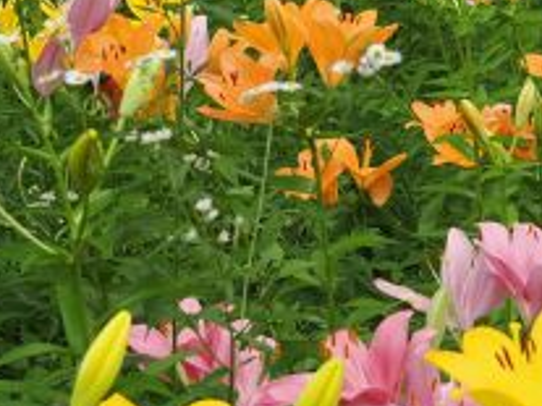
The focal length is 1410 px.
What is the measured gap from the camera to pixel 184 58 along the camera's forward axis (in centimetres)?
186

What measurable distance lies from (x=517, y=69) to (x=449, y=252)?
1.85 meters

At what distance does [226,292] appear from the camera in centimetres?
166

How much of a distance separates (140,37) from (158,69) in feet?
0.56

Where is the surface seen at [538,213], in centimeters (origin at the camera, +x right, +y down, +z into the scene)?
(45, 2, 241)

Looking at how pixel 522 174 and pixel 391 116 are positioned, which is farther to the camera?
pixel 391 116

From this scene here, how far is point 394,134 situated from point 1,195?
0.88m

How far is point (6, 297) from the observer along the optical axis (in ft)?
6.99

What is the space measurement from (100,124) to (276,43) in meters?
0.26

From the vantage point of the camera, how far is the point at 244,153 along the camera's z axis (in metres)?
2.33

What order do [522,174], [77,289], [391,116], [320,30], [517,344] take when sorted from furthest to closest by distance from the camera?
[391,116]
[522,174]
[320,30]
[77,289]
[517,344]

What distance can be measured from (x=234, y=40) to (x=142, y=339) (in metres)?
0.73

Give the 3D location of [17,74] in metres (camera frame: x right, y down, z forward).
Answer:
(-0.29, -0.15, 1.62)

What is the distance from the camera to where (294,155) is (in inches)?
106

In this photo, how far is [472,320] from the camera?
1.30m

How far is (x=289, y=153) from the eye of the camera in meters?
2.71

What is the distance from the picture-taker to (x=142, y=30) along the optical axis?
1.74 metres

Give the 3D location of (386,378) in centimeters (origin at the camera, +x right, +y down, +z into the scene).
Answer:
(10, 15, 122)

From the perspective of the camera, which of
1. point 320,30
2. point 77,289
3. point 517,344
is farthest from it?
point 320,30

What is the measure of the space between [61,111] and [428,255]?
0.67 m

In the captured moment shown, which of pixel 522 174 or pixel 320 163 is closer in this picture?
pixel 320 163

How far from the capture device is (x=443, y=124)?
2.06 m

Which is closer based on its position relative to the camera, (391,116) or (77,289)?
(77,289)
